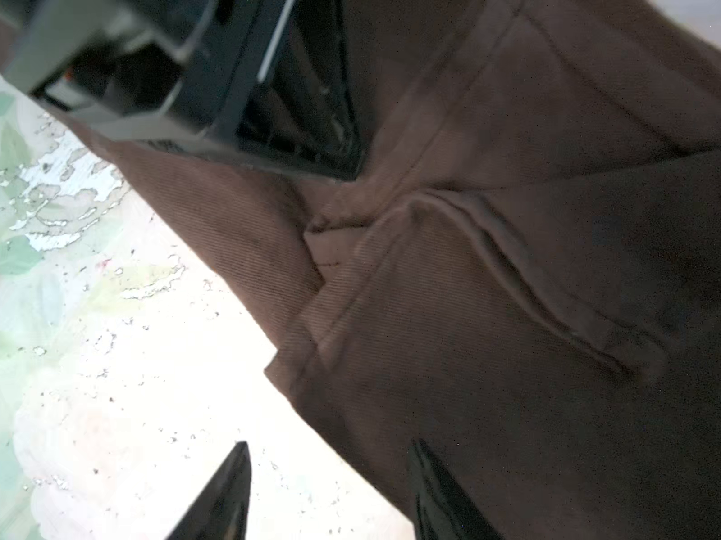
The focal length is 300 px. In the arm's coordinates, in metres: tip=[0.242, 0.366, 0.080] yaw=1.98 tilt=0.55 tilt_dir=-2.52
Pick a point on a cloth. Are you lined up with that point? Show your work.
Cloth: pixel (499, 300)
Going straight down, the gripper lands at: (330, 413)
Error right in the image ≈ 0.072 m
Error up in the image ≈ 0.044 m
Image right, in the arm's axes = (cos(yaw), sin(yaw)) = (cos(1.98), sin(1.98)) = (-0.398, 0.917)
Image up, in the arm's axes = (-sin(yaw), cos(yaw)) = (-0.917, -0.398)
Move = error right · image right + error up · image up = 0.072 · (-0.398, 0.917) + 0.044 · (-0.917, -0.398) = (-0.069, 0.049) m
New position = tip + move = (0.242, 0.366) + (-0.069, 0.049) = (0.173, 0.415) m
Distance to move = √((-0.069)² + 0.049²) = 0.085 m
Lined up (within 0.02 m)? 0.085 ≥ 0.02, so no
